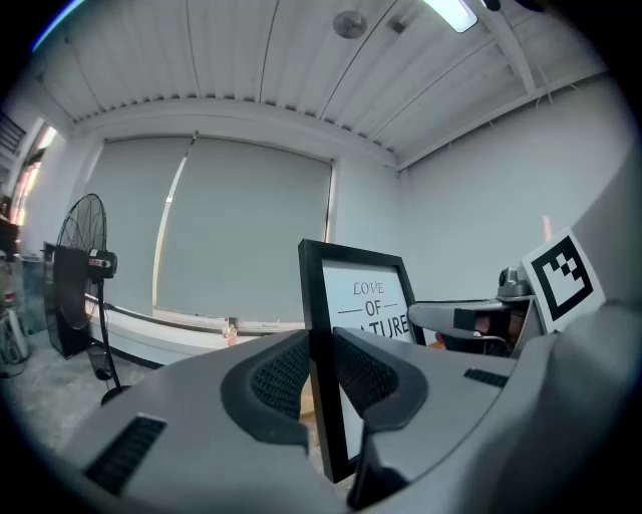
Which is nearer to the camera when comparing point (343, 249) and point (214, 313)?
point (343, 249)

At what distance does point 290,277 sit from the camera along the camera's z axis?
5.975ft

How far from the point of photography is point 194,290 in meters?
1.394

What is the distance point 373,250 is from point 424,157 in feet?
6.179

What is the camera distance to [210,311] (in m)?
1.442

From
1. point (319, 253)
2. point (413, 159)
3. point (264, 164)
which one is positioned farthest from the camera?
point (413, 159)

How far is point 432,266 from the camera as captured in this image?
5.954 feet

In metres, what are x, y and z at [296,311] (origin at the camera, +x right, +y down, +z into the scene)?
(-0.325, 0.701, 1.813)

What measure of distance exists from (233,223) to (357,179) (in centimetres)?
175.4

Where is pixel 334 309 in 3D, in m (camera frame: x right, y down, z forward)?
(0.010, 0.046, 0.124)

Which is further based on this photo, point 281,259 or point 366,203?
point 366,203

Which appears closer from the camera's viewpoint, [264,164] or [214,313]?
[214,313]

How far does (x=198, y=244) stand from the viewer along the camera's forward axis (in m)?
1.447

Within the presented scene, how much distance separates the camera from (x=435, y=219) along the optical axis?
72.40 inches

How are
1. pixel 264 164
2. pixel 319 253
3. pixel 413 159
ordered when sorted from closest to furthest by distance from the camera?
pixel 319 253
pixel 264 164
pixel 413 159

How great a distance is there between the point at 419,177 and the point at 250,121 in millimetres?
2637

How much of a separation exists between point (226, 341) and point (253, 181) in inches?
76.03

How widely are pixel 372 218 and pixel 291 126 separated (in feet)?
5.465

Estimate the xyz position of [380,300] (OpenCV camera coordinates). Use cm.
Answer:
(5.9, 4.6, 14.6)

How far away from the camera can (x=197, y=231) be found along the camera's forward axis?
4.753ft

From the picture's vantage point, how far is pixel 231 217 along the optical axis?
5.272 ft

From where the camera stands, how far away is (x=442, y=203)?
174.6 cm

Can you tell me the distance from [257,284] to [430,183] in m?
2.831
